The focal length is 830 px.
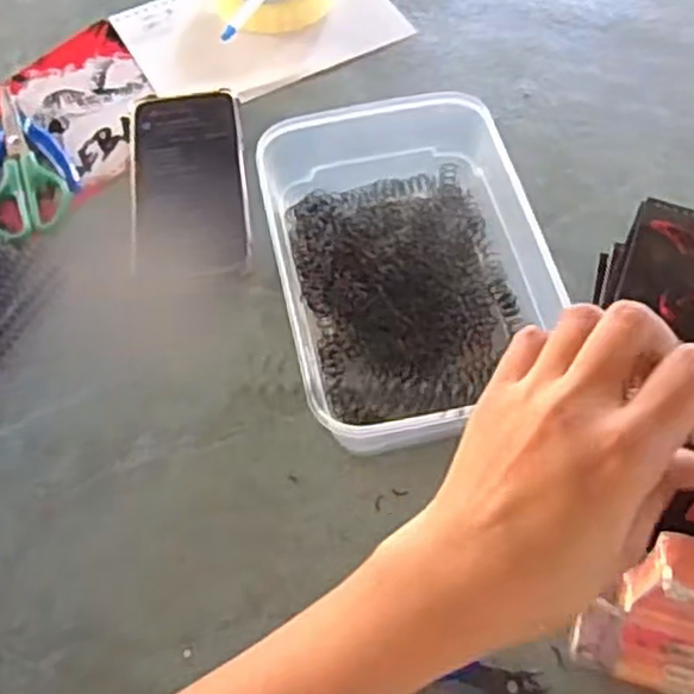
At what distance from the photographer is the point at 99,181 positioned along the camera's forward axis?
620mm

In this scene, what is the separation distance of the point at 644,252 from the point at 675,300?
41 millimetres

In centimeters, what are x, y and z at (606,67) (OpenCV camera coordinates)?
(21.1, -22.8, 64.5)

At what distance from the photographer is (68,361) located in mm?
550

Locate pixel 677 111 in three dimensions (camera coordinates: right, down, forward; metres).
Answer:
(0.262, -0.187, 0.624)

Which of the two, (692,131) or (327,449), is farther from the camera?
(692,131)

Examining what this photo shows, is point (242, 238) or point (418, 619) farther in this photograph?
point (242, 238)

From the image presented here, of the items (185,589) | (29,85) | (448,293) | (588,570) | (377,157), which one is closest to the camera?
(588,570)

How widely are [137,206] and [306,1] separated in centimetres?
25.0

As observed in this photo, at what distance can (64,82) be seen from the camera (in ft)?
2.236

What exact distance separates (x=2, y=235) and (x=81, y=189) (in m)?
0.061

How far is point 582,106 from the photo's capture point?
62.9cm

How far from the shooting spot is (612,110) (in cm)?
62.6

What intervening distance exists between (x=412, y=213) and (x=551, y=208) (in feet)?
0.357

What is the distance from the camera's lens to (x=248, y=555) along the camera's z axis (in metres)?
0.477

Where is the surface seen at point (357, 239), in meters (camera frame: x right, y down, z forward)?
(0.008, -0.071, 0.544)

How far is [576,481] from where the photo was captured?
0.246m

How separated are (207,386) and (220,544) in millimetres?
99

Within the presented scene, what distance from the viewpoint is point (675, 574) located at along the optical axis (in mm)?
342

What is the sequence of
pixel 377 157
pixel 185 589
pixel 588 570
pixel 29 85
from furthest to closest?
pixel 29 85
pixel 377 157
pixel 185 589
pixel 588 570

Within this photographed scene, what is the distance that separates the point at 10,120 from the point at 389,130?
29.8 cm

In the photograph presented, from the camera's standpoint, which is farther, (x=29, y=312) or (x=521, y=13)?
(x=521, y=13)

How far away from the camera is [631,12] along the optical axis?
678 mm
